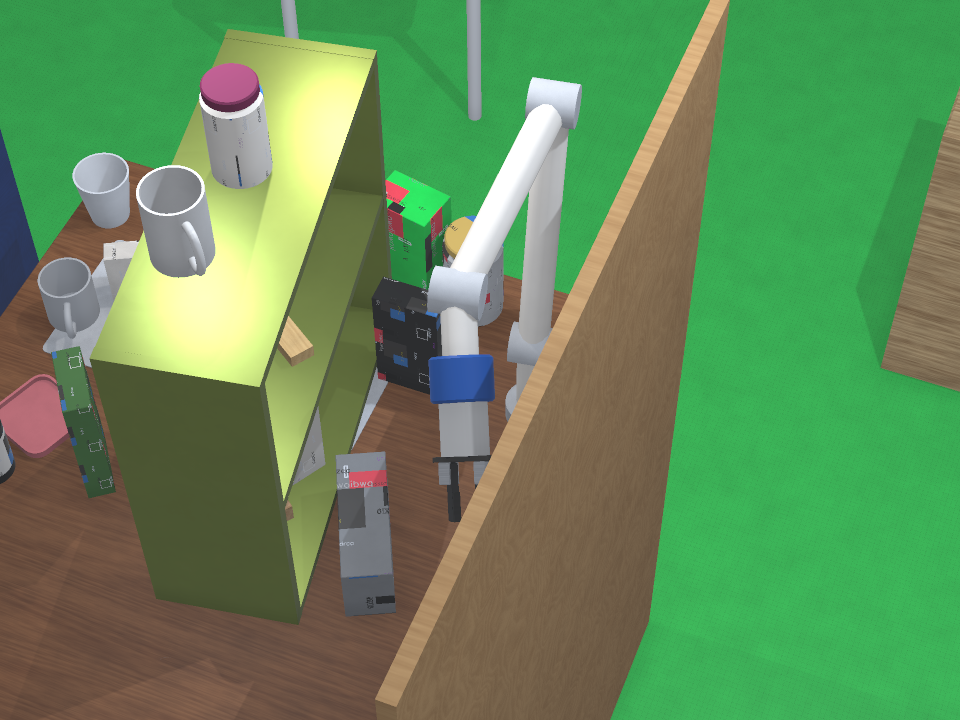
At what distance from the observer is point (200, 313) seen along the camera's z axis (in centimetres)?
202.5

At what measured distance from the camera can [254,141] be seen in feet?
6.813

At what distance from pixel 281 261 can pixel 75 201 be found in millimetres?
1955

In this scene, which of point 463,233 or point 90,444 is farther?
point 463,233

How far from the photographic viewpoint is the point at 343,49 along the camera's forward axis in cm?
226.8

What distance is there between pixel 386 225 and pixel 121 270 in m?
0.395

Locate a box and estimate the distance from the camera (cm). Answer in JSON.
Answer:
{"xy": [365, 534], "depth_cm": 232.8}

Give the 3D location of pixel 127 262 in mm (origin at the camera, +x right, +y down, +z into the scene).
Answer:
(-484, -134, 2614)

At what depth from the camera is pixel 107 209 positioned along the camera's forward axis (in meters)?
2.717

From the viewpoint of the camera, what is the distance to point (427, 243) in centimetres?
255.9

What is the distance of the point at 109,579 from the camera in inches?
94.54

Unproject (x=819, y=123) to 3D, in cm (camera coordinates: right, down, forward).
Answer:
(71.9, -50.1, 403.3)

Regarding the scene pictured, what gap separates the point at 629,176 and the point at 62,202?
216.2 centimetres

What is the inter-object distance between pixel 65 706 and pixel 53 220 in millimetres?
1772

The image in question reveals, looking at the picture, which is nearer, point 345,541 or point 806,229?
point 345,541

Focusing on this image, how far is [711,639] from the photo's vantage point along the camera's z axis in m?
3.285

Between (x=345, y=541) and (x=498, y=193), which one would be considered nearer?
(x=498, y=193)

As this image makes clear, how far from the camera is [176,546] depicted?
7.433 feet
